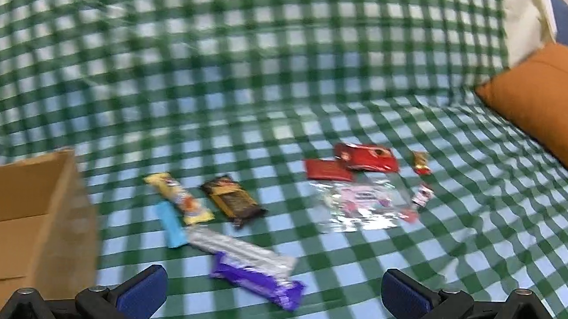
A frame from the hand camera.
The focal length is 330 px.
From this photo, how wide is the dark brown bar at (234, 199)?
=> Just about 52 mm.
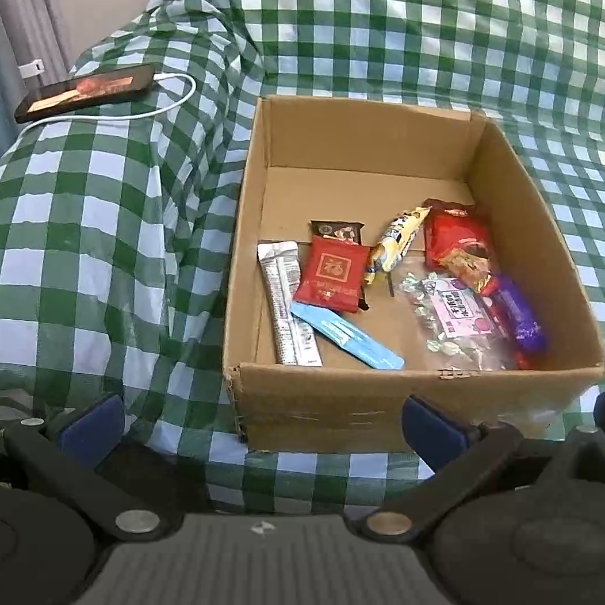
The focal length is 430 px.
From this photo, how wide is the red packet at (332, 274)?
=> Just about 56 mm.
